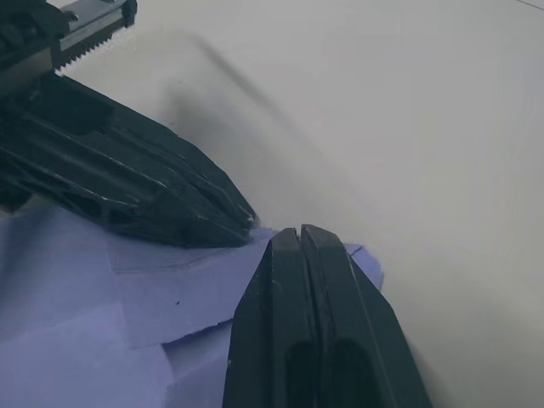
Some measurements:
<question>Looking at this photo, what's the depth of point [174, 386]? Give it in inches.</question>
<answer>3.1</answer>
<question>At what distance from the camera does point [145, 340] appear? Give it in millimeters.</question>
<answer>87</answer>
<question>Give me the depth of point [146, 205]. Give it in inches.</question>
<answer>3.5</answer>
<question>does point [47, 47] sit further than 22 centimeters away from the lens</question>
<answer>no</answer>
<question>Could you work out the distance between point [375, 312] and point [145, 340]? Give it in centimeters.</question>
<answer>6.0</answer>
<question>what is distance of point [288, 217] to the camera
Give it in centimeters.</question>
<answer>11.6</answer>
